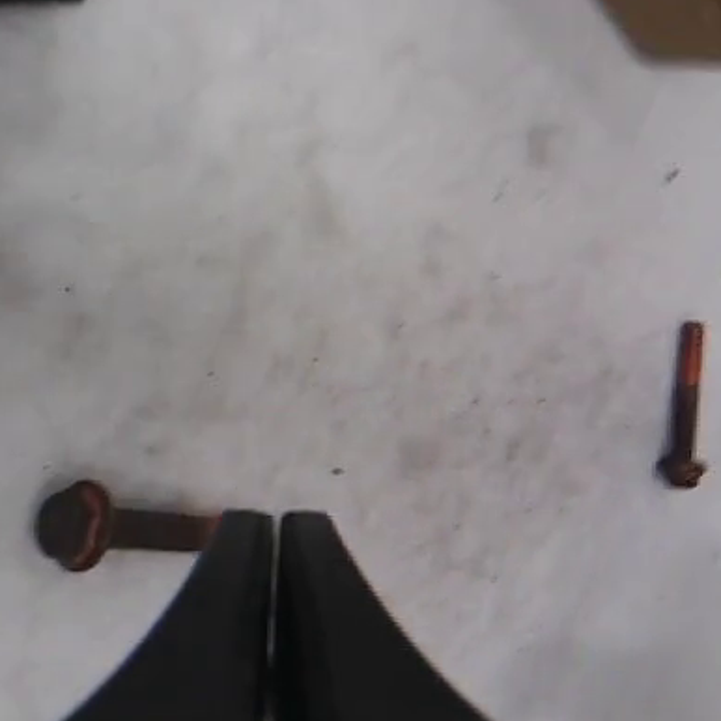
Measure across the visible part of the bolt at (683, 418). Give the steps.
True size ≈ 7.4 cm
Opposite edges: (683, 327), (683, 488)
Size in pixels = 488 − 327 = 161 px
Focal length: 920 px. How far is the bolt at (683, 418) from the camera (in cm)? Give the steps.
Distance = focal length × true size ÷ size in pixels = 920 × 7.4 ÷ 161 = 42.3 cm
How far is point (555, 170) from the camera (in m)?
0.313
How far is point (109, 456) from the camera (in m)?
0.223
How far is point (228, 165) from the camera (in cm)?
22.5
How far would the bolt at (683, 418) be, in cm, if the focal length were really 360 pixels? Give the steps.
Distance = focal length × true size ÷ size in pixels = 360 × 7.4 ÷ 161 = 16.5 cm
